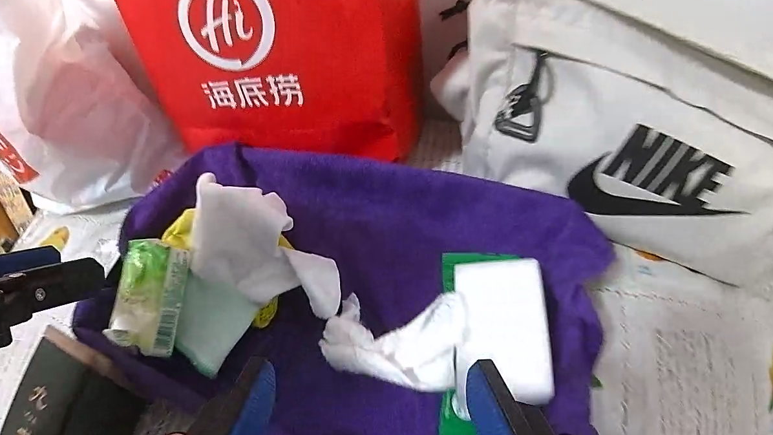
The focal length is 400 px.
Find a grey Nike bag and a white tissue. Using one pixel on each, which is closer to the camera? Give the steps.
Grey Nike bag: at (694, 144), depth: about 18.6 cm
White tissue: at (238, 223), depth: about 22.9 cm
Compare the depths: 18.6 < 22.9
Closer: grey Nike bag
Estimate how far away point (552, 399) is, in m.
0.182
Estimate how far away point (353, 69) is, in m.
0.250
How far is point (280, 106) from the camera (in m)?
0.290
